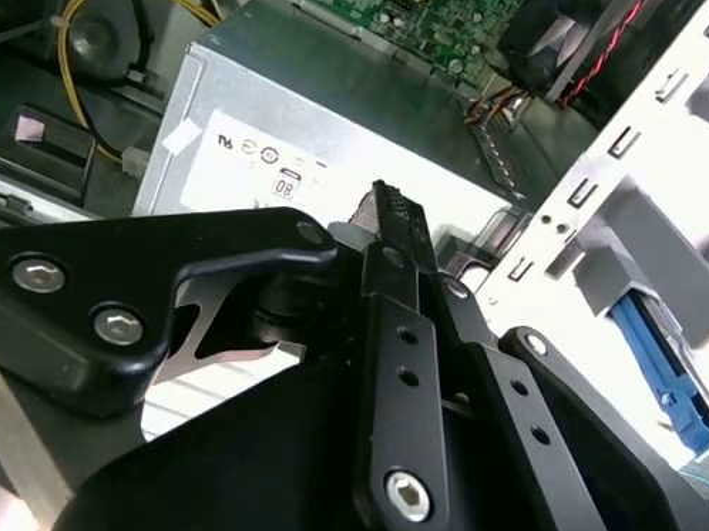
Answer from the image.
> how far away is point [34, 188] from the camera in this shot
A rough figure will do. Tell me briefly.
The distance from the camera to point [34, 188] is 9 in.
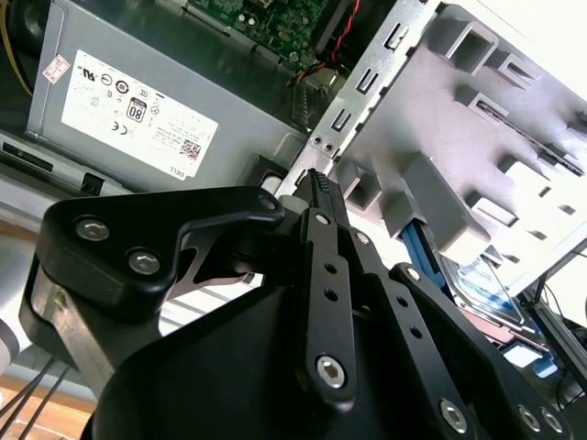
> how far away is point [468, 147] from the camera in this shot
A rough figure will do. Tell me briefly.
The distance from the camera to point [468, 147] is 14 in.
